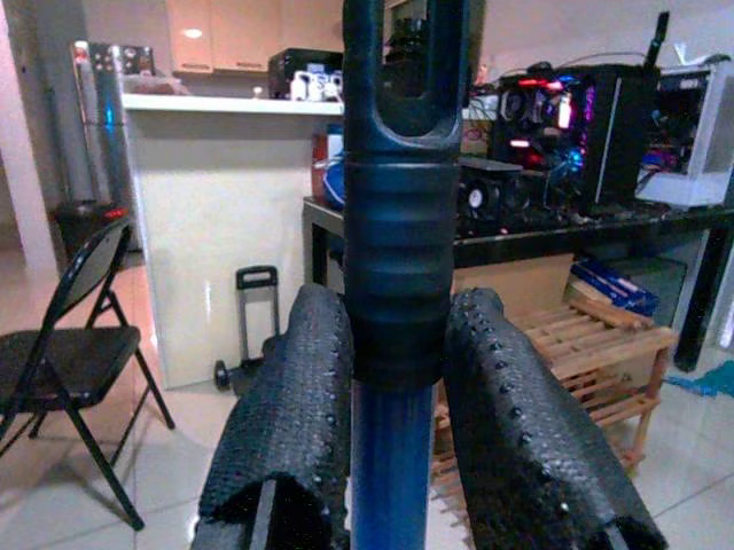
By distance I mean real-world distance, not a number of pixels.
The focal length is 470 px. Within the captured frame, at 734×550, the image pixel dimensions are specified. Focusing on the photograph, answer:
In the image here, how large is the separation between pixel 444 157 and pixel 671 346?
4.186 feet

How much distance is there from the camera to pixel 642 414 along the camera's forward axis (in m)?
1.194

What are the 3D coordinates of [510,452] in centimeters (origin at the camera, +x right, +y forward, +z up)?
(1.9, 6.0, -2.4)

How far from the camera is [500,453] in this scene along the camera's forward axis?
0.062 meters

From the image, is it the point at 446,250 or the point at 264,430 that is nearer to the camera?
the point at 264,430

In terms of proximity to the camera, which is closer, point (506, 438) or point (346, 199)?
point (506, 438)

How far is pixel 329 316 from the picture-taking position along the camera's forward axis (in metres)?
0.083

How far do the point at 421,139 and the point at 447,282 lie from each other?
29 mm

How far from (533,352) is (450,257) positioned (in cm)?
2.5

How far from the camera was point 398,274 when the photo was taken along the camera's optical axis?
0.088 meters

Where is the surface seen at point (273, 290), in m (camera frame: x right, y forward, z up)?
(-0.327, 1.673, -0.088)

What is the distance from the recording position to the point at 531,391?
0.064m

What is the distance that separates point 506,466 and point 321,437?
0.025m

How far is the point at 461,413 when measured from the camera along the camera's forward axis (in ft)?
0.264

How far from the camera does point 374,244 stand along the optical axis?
88 millimetres

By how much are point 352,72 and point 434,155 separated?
0.020 metres

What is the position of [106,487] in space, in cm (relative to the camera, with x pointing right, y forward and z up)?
(-67.9, 121.3, -58.6)

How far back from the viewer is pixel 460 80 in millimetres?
86

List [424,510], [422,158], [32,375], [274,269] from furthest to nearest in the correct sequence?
1. [274,269]
2. [32,375]
3. [424,510]
4. [422,158]

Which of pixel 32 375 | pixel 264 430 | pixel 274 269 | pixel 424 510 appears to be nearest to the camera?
pixel 264 430

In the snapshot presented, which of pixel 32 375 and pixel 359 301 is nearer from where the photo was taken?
pixel 359 301

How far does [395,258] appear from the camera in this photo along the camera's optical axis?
0.288ft

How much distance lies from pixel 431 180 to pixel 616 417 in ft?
4.130
